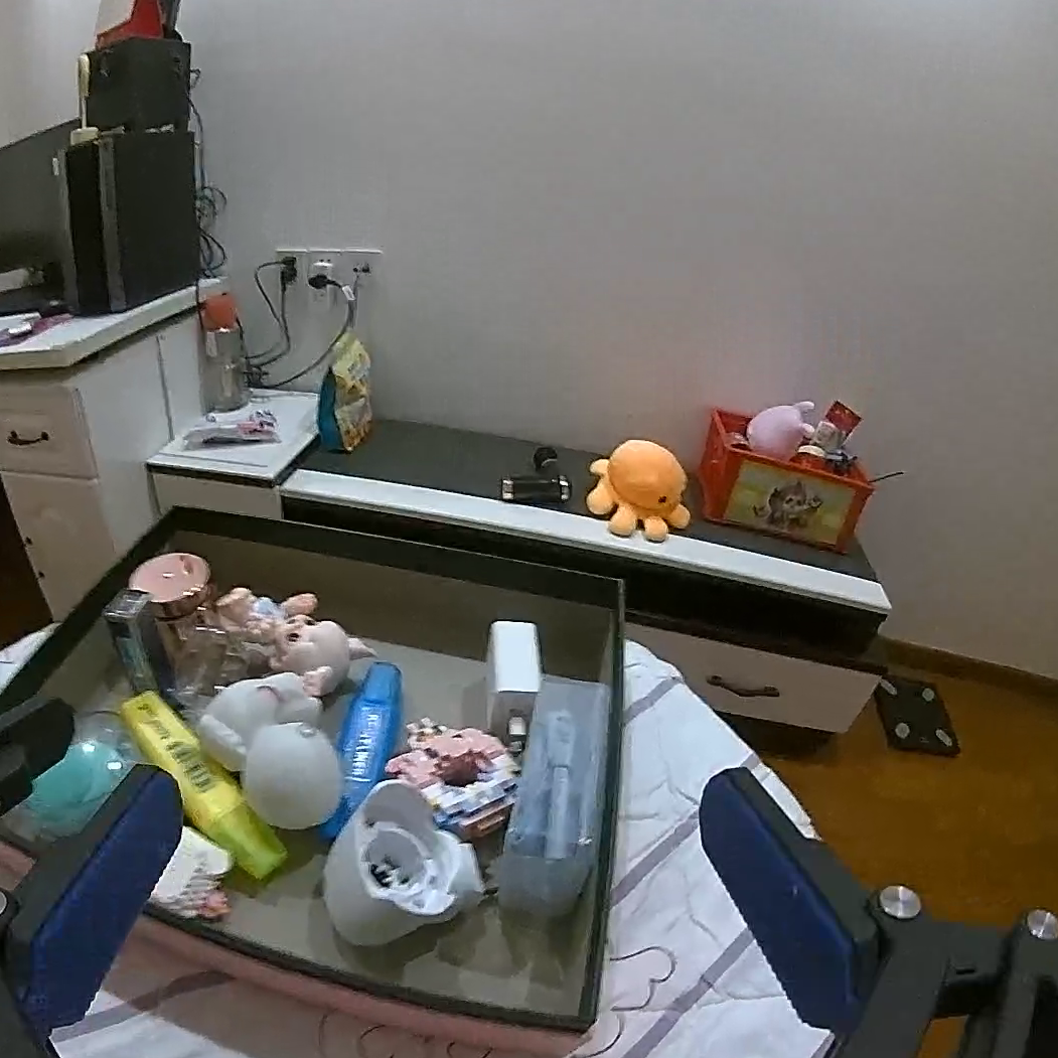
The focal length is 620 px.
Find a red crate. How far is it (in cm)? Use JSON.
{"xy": [753, 491], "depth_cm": 105.2}
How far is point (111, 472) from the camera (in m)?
1.033
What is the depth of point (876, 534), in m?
1.225
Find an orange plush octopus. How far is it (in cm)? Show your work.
Position in the image: (641, 477)
Endpoints: (636, 527), (645, 441)
Size in pixels = √((645 - 636)² + (527 - 441)²) = 86 px
True size ≈ 15.2 cm
Depth = focal length × true size / size in pixels = 620 × 15.2 / 86 = 109.6 cm
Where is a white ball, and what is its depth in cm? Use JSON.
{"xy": [289, 772], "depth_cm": 23.4}
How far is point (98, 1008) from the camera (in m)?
0.183
